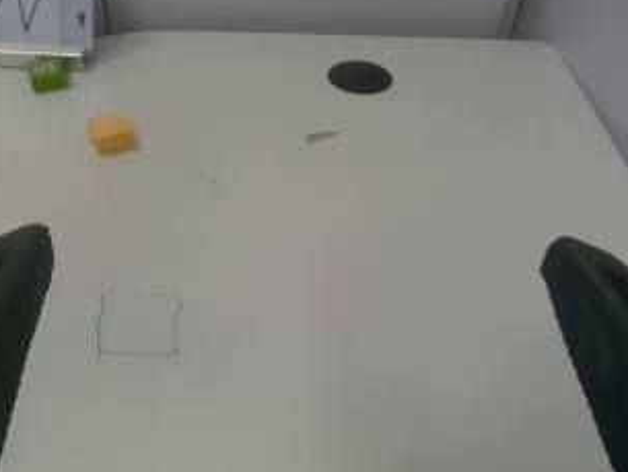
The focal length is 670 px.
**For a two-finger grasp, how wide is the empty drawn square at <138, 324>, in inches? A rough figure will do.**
2 in

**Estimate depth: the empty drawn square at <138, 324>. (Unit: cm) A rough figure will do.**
40 cm

